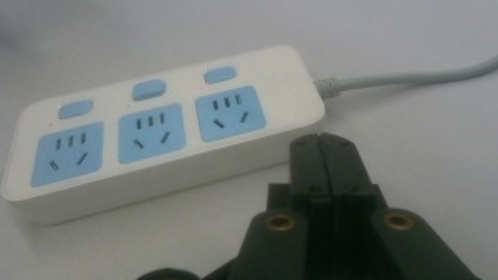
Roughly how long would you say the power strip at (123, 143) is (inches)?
6.5 in
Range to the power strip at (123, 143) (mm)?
185 mm
